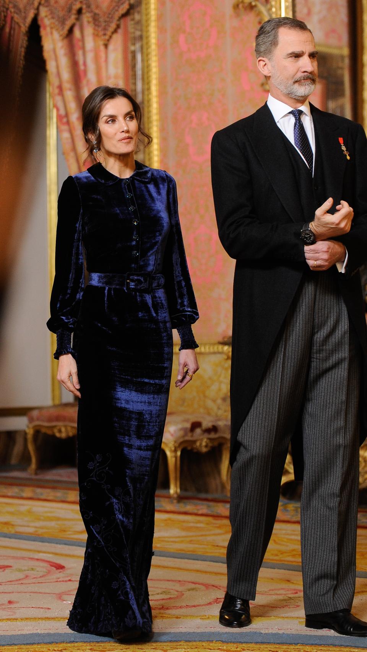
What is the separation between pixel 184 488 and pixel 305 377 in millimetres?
6011

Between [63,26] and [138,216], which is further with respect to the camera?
[63,26]

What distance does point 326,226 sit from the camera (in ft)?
14.6

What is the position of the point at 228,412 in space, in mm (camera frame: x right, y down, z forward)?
(314, 602, 10906)

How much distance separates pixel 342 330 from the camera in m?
4.77

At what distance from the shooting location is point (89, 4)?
40.2 ft

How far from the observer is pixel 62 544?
747cm

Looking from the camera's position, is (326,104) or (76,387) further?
(326,104)

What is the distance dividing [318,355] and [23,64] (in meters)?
8.51

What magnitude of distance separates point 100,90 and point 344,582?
1.67 meters

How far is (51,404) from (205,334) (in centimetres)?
291

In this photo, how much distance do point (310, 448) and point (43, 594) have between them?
141cm

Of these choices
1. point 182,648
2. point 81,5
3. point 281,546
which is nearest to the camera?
point 182,648

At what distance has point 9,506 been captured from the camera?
378 inches

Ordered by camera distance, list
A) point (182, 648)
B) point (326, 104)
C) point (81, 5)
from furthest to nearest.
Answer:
point (81, 5) → point (326, 104) → point (182, 648)

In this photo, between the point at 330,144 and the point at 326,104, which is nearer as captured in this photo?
the point at 330,144

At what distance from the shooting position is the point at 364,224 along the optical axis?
480 centimetres

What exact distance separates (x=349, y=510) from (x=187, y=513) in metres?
4.25

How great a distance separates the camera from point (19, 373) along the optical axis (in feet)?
44.3

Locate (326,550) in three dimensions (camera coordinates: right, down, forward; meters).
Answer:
(0.43, 0.68, 4.76)

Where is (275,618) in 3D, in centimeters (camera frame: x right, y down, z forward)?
(29, 93, 498)

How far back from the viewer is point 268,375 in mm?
4762

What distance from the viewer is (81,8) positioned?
12453 mm
